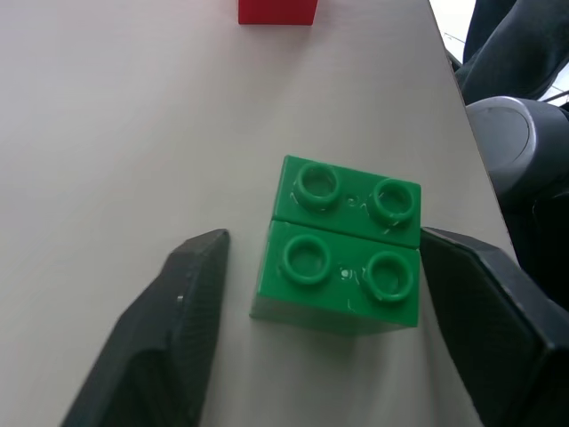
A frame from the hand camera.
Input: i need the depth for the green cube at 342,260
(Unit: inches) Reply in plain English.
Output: The distance from the camera to the green cube at 342,260 is 3.1 in.
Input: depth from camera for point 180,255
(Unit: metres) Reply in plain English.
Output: Seen from the camera, point 180,255 lies at a depth of 0.080 m.
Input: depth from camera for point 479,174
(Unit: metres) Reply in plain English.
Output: The camera sees point 479,174 at a depth of 0.124 m.
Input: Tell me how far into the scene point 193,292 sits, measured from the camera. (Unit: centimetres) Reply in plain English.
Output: In camera coordinates, point 193,292 has a depth of 6.8 cm.
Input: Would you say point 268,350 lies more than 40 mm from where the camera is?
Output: yes
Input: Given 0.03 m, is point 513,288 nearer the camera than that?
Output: no
